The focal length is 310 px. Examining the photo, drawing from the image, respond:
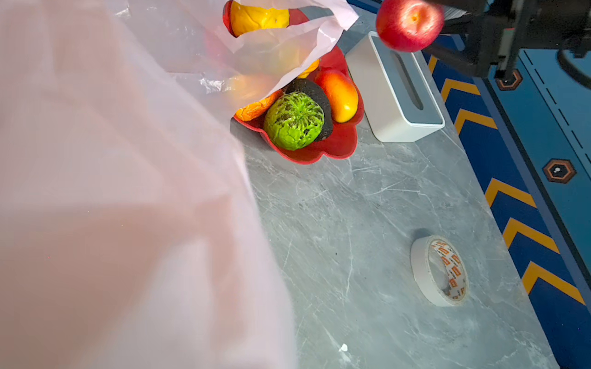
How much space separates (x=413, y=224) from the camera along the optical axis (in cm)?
55.0

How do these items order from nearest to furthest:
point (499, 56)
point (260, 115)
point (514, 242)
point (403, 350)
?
point (499, 56) → point (260, 115) → point (403, 350) → point (514, 242)

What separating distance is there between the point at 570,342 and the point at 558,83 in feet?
1.482

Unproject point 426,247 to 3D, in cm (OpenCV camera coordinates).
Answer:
(18.7, 8.4, 51.6)

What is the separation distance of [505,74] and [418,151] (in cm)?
32.5

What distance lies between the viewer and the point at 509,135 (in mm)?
754

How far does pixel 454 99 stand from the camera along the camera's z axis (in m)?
0.835

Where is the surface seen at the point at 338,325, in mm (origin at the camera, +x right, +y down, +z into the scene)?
(45, 152, 398)

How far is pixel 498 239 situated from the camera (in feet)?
2.286

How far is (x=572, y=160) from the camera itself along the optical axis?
2.246 ft

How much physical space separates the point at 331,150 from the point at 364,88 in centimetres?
20.3

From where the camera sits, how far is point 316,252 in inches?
16.24

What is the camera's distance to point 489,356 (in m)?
0.552

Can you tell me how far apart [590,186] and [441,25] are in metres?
0.538

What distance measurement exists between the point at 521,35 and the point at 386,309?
0.324 m

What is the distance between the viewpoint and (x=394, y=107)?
534mm

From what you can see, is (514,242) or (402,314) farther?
(514,242)

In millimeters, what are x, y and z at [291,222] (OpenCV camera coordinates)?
(-9, 43, 402)

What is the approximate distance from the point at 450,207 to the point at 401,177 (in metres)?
0.124

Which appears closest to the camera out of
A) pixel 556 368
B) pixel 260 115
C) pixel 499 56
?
pixel 499 56

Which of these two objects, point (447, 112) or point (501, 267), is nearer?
point (501, 267)

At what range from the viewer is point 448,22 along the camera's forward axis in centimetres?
34.3
